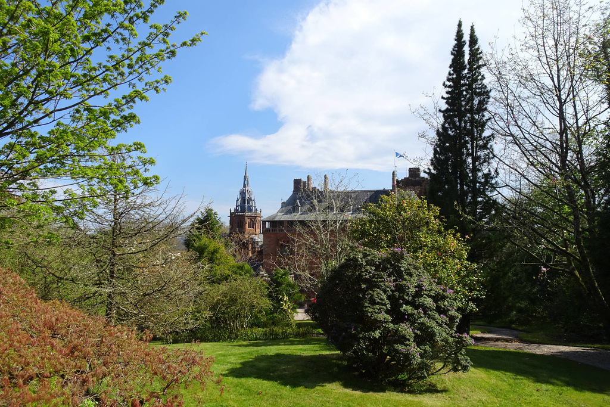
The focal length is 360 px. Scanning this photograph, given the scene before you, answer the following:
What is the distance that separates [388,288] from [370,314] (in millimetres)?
871

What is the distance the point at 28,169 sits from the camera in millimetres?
6645

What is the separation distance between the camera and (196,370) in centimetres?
577

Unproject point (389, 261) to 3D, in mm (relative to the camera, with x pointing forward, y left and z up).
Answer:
(8805, -2043, -1415)

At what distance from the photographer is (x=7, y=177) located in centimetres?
666

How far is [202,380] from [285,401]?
70.7 inches

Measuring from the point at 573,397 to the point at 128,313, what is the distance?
11083 mm

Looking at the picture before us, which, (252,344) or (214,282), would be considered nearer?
(252,344)

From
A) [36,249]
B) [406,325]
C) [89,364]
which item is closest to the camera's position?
[89,364]

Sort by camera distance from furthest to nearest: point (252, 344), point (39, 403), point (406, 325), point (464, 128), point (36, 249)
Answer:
point (464, 128) > point (252, 344) > point (36, 249) > point (406, 325) > point (39, 403)

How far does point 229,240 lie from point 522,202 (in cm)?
2723

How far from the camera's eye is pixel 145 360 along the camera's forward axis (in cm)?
475

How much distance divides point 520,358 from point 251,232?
62920 mm

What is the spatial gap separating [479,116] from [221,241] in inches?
749

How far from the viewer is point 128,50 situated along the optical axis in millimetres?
8094

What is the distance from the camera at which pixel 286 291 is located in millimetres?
17359

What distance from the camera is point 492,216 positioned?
19.0m

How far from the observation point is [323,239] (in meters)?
16.3

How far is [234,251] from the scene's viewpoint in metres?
31.2

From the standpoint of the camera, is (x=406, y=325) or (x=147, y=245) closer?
(x=406, y=325)

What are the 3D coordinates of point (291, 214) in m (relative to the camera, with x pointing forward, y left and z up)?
(43.06, 1.59, -1.27)

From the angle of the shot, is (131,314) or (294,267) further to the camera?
(294,267)

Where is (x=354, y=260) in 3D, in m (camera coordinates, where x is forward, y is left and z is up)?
(8.80, -1.19, -1.37)
